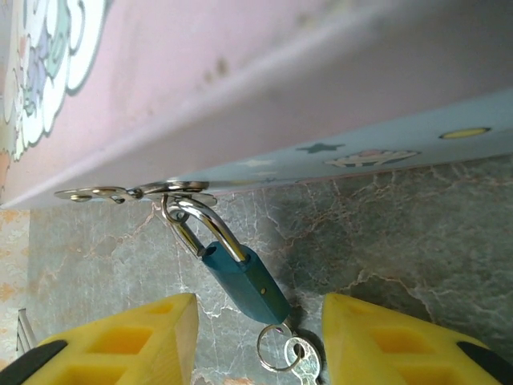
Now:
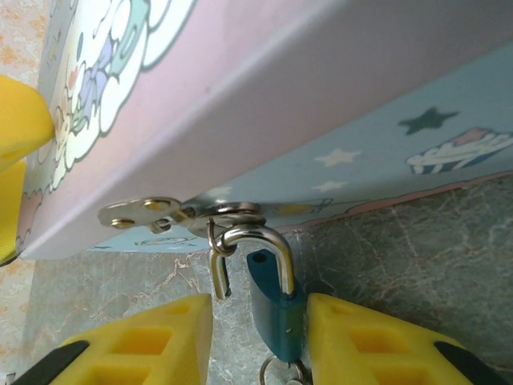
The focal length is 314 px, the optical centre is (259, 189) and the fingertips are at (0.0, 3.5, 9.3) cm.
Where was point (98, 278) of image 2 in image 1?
[88, 222]
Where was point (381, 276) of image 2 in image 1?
[312, 212]
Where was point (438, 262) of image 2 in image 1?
[354, 199]
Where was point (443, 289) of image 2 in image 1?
[356, 221]
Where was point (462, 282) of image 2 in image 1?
[370, 215]
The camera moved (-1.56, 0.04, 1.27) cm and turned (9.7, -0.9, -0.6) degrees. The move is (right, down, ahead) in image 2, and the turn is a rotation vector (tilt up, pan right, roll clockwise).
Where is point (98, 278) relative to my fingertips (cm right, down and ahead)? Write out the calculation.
In image 1: (88, 222)
Lens distortion: small
Without the rotation = (88, 222) rotated by (-9.7, 0.9, 0.6) degrees = (88, 275)
Shift in x = 88 - 98 = -10 px
Pixels from centre = 88 - 259 = -171 px
Depth = (focal length × move right - pixels from centre × move ahead) / shift = (314 × (-1.56) - (-171) × 1.27) / (-10) = (-489.84 - (-217.17)) / (-10) = -272.67 / (-10) = 27.3 cm
Right of the camera = (x - centre x) × depth / focal length = (98 - 259) × 27.3 / 314 = -14.0 cm
Down from the camera = (y - centre y) × depth / focal length = (278 - 189) × 27.3 / 314 = 7.7 cm
Offset = (right, down, depth) - fingertips = (-14.0, 7.7, 27.3) - (0.0, 3.5, 9.3) = (-14.0, 4.2, 18.0) cm
Between the fingers? no
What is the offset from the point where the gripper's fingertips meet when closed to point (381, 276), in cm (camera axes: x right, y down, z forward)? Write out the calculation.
In image 1: (312, 212)
Lens distortion: small
Without the rotation = (312, 212) rotated by (-9.7, 0.9, 0.6) degrees = (318, 267)
Shift in x = 318 - 381 = -63 px
Pixels from centre = 318 - 259 = 59 px
Depth = (focal length × move right - pixels from centre × move ahead) / shift = (314 × (-1.56) - 59 × 1.27) / (-63) = (-489.84 - 74.93) / (-63) = -564.77 / (-63) = 9.0 cm
Right of the camera = (x - centre x) × depth / focal length = (381 - 259) × 9.0 / 314 = 3.5 cm
Down from the camera = (y - centre y) × depth / focal length = (276 - 189) × 9.0 / 314 = 2.5 cm
Offset = (right, down, depth) - fingertips = (3.5, 2.5, 9.0) - (0.0, 3.5, 9.3) = (3.5, -1.0, -0.3) cm
Between the fingers? maybe
